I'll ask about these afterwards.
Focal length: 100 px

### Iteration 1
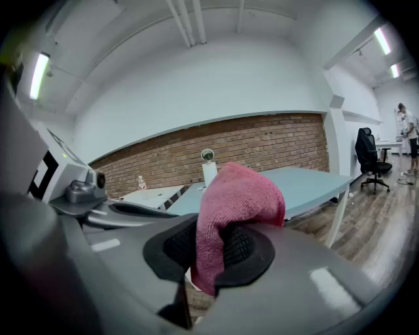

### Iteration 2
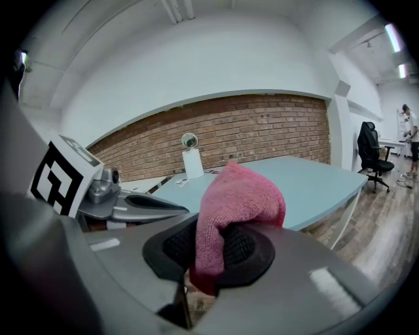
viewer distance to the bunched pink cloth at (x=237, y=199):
0.079 m
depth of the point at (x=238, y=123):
0.906 m
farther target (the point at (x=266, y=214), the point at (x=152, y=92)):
the point at (x=152, y=92)
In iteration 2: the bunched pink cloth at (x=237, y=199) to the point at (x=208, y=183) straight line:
0.532 m
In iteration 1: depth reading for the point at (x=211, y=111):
0.995 m
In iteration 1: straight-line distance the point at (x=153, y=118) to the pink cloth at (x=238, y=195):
1.362 m
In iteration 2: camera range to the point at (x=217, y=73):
0.705 m
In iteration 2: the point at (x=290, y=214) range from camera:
0.225 m
